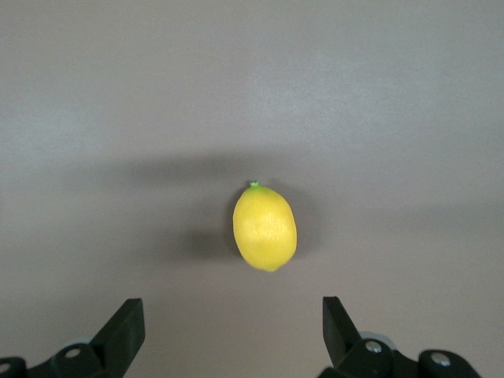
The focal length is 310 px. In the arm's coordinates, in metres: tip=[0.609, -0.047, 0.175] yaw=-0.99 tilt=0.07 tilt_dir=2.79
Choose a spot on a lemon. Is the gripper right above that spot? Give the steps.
Lemon: at (264, 231)
Going straight down, the gripper lands at: (247, 237)
Gap right in the picture ≈ 0.015 m
Gap up in the picture ≈ 0.005 m
Picture right, in the arm's axes = (cos(yaw), sin(yaw)) = (cos(-0.99), sin(-0.99)) = (0.549, -0.836)
Picture up, in the arm's axes = (-sin(yaw), cos(yaw)) = (0.836, 0.549)
Move = gap right * picture right + gap up * picture up = 0.015 * (0.549, -0.836) + 0.005 * (0.836, 0.549) = (0.012, -0.010) m
Target = tip + move = (0.609, -0.047) + (0.012, -0.010) = (0.621, -0.057) m
Length of the move = sqrt(0.012^2 + (-0.010)^2) = 0.016 m
Lined up (within 0.02 m)? 0.016 < 0.02, so yes
